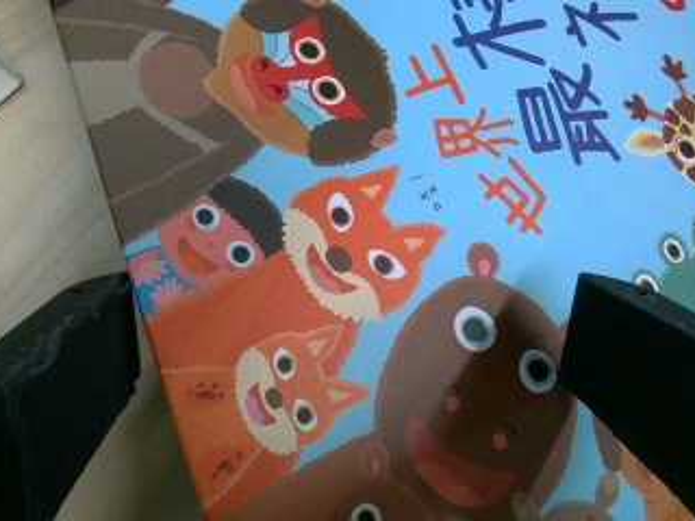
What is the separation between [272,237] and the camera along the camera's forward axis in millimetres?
88

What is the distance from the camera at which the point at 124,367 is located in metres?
0.080

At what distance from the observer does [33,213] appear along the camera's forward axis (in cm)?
11.1

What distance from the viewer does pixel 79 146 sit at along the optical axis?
0.119 m

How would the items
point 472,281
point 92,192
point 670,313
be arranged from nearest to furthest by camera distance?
point 670,313
point 472,281
point 92,192

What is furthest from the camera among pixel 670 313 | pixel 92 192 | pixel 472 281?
pixel 92 192

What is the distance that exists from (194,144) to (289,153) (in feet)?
0.060

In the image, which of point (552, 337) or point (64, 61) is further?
point (64, 61)

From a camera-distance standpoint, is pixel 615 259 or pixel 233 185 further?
pixel 615 259

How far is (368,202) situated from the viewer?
95 millimetres

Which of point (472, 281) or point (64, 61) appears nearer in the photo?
point (472, 281)

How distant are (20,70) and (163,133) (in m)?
0.067

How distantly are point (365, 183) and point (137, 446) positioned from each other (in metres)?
0.080

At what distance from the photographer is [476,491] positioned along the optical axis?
8.8 cm

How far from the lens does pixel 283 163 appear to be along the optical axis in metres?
0.092

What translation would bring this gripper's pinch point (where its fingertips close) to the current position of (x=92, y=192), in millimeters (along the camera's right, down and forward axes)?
(-66, -25, 3)

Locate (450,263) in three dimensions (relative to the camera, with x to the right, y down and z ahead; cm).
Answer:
(2.0, 0.1, 9.6)

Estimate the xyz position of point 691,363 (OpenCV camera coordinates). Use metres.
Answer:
(0.048, 0.015, 0.070)

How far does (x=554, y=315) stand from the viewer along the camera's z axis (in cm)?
10.0

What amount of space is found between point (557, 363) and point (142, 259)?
0.083 metres

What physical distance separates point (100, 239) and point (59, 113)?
3.7cm

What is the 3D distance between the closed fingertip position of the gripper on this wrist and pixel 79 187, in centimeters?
7.4

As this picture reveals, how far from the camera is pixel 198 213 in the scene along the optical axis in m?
0.085

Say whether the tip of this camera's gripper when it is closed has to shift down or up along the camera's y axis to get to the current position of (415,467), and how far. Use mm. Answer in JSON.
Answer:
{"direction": "down", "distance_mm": 30}

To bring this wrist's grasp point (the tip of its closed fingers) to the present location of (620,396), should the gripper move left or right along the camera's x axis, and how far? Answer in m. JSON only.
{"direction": "right", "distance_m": 0.045}

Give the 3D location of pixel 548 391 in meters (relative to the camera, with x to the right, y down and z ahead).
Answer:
(0.039, 0.026, 0.096)

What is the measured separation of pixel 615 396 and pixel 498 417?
2.0 centimetres
